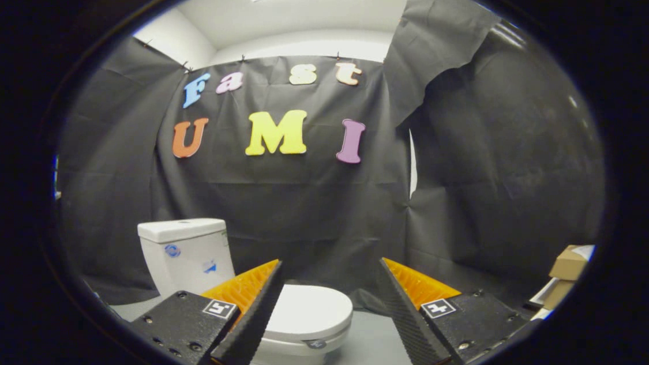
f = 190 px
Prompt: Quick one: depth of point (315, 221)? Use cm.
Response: ~110.7 cm

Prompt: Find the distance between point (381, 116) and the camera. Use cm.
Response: ~110.4 cm

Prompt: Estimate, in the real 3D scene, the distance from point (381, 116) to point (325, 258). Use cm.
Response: ~111.4 cm

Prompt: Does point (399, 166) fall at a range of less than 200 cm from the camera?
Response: yes

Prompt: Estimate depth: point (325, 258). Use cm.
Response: ~110.0 cm

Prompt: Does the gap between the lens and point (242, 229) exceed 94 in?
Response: no

